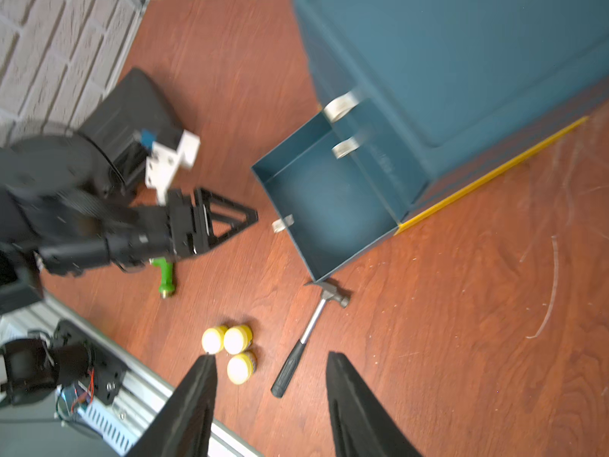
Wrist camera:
(1) Does pixel (488, 77) lie farther from the camera than pixel (379, 299)?
Solution: No.
(2) Does pixel (436, 402) lie farther from the camera than pixel (359, 380)?
Solution: Yes.
(3) Does pixel (318, 377) lie farther from the camera than pixel (142, 229)?
Solution: Yes.
